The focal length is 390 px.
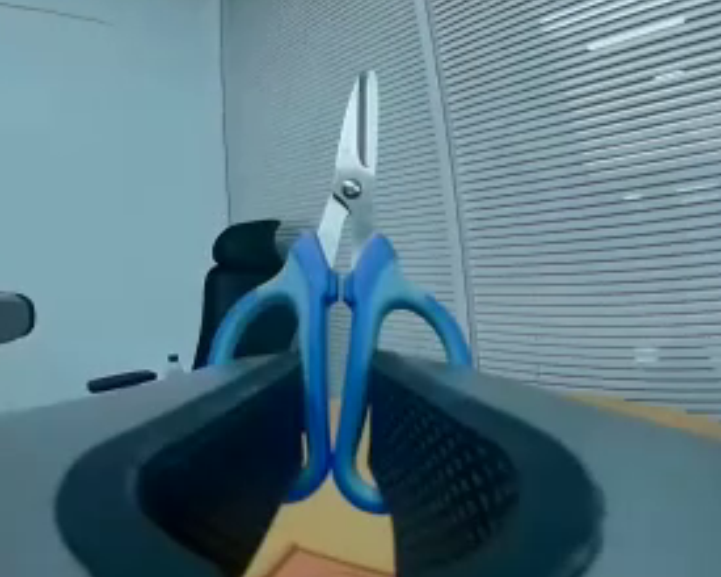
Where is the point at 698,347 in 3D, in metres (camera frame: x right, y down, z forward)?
(0.640, 0.152, 0.657)

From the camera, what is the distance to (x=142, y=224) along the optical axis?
1.63 m

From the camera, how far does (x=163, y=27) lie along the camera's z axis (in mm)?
1551

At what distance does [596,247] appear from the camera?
0.75 meters

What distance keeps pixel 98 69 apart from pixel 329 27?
1138 millimetres

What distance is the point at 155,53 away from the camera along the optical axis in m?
1.55

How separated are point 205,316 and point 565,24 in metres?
1.52

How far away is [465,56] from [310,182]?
2.213 feet

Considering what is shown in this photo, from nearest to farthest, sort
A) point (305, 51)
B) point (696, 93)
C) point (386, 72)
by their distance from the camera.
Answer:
1. point (696, 93)
2. point (386, 72)
3. point (305, 51)

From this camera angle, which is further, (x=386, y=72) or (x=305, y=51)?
(x=305, y=51)

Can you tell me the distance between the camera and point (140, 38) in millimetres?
1487

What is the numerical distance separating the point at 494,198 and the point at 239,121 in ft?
3.87

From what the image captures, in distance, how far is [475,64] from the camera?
0.81m

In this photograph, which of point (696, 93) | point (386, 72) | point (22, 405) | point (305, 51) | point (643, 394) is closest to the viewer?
point (696, 93)

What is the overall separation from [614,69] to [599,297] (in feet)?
1.52

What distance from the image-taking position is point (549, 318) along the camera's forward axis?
33.65 inches

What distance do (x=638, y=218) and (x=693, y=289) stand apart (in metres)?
0.17

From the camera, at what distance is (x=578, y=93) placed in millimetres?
687

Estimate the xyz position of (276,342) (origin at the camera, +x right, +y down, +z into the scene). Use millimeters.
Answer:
(-270, 180, 1313)

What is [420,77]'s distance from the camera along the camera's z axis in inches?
36.55

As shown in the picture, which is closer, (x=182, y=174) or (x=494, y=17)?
(x=494, y=17)

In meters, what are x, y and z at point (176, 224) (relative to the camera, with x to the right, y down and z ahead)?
(-0.857, -0.268, 1.736)
